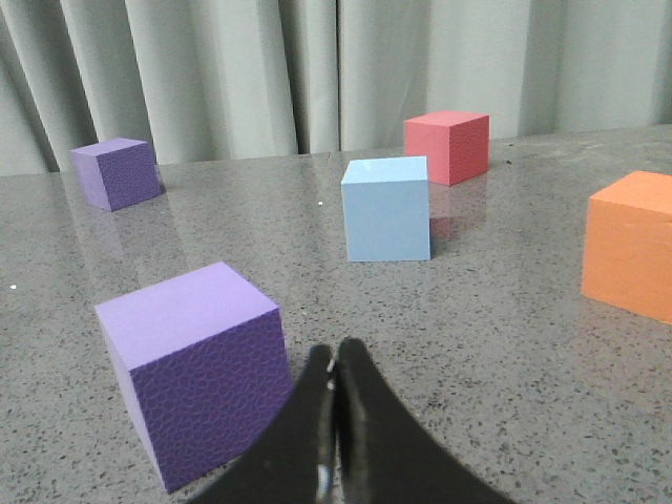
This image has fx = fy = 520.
The gripper's remaining advance to be level with the purple cube at [194, 340] is 2.8 inches.
In the left-right direction, the purple cube at [194, 340] is displaced from the claw by 2.2 inches to the left.
